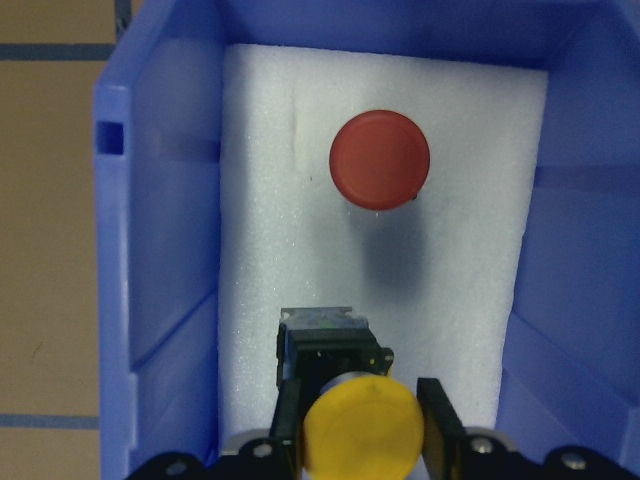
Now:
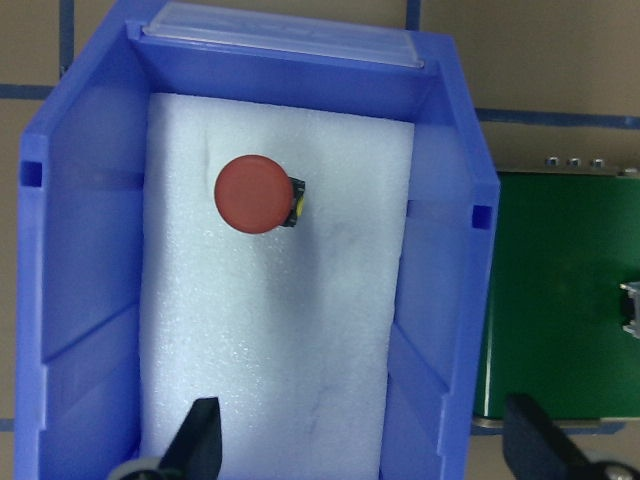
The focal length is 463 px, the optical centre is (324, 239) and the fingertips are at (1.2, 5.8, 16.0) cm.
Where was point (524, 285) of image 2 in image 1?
out of view
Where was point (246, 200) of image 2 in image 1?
[372, 168]
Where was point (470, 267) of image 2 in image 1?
out of view
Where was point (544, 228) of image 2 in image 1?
out of view
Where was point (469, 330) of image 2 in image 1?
out of view
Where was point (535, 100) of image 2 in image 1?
out of view
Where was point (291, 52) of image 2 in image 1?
out of view
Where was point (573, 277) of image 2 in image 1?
out of view
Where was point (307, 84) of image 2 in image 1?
[423, 25]
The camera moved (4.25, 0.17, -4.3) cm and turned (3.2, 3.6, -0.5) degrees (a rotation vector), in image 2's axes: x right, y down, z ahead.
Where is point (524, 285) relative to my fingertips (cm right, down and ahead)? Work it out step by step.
Same point in image 1: out of view, so can't triangulate
Depth by eye ~ 27.4 cm
Right of the camera = (x - centre x) * depth / focal length = (524 - 324) * 27.4 / 463 = 11.8 cm
Down from the camera = (y - centre y) * depth / focal length = (285 - 239) * 27.4 / 463 = 2.7 cm
Offset = (right, down, depth) - fingertips = (11.8, 2.7, 27.4) - (1.2, 5.8, 16.0) = (10.6, -3.1, 11.4) cm
Between the fingers? no
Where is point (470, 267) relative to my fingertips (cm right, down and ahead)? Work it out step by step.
Same point in image 1: out of view, so can't triangulate
Depth by eye ~ 20.6 cm
Right of the camera = (x - centre x) * depth / focal length = (470 - 324) * 20.6 / 463 = 6.5 cm
Down from the camera = (y - centre y) * depth / focal length = (267 - 239) * 20.6 / 463 = 1.2 cm
Offset = (right, down, depth) - fingertips = (6.5, 1.2, 20.6) - (1.2, 5.8, 16.0) = (5.3, -4.6, 4.6) cm
Between the fingers? no
